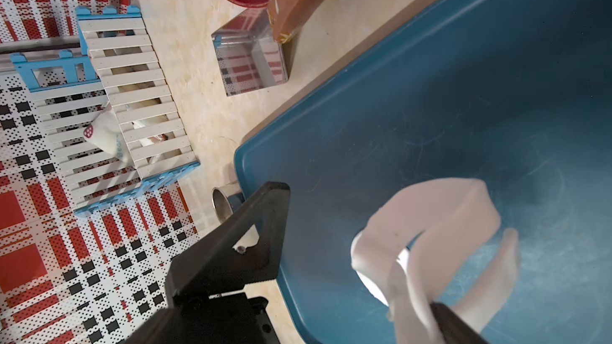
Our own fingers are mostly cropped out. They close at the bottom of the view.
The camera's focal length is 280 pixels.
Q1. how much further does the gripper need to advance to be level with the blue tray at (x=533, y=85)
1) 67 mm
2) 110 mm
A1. 1)

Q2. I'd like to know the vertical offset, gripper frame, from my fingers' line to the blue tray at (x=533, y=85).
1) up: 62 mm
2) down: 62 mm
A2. 1)

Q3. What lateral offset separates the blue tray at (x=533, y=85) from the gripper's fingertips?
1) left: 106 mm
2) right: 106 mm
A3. 2)

